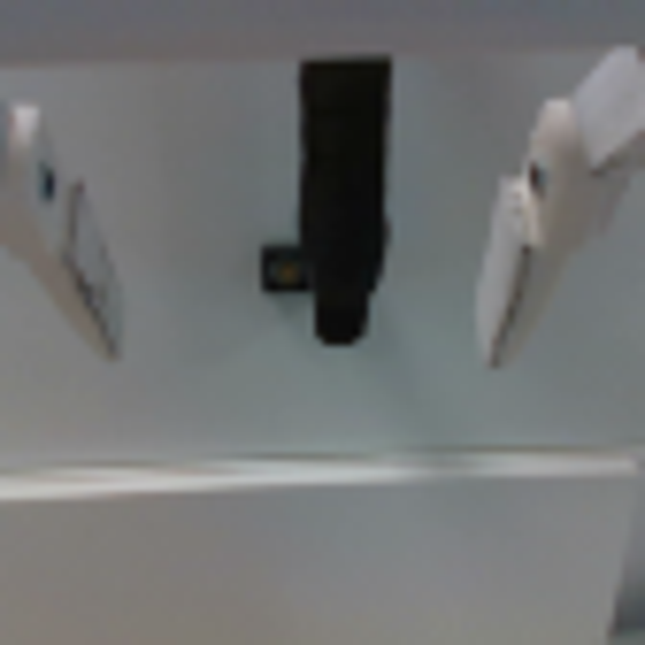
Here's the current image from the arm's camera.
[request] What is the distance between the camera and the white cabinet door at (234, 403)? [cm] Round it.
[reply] The depth is 38 centimetres.
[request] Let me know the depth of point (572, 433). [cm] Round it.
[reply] Looks like 40 centimetres.
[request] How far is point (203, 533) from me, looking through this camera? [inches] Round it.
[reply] It's roughly 15 inches from the lens.
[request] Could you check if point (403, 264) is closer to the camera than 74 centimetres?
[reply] yes
